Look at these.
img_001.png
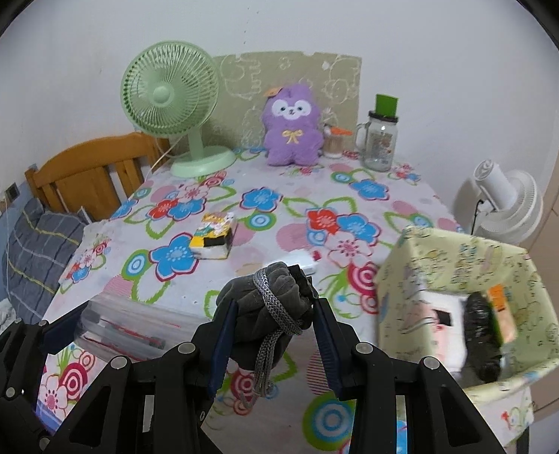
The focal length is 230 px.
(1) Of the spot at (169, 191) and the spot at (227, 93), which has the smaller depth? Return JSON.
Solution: {"estimate": "spot at (169, 191)"}
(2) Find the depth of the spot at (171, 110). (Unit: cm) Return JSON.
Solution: {"estimate_cm": 36.8}
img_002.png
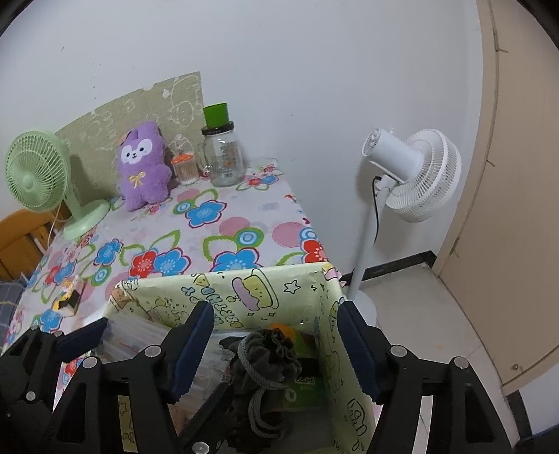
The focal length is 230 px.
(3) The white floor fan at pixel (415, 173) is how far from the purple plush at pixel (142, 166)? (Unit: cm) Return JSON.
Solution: {"estimate_cm": 67.9}
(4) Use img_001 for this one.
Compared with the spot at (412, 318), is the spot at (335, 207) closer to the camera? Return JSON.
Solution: {"estimate": false}
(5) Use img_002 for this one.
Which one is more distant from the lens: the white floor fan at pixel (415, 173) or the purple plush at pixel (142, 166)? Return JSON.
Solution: {"estimate": "white floor fan"}
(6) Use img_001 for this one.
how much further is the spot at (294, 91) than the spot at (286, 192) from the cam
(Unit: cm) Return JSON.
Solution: {"estimate_cm": 8.5}
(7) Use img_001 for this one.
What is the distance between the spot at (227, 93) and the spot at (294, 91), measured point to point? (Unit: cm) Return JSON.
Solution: {"estimate_cm": 18.5}
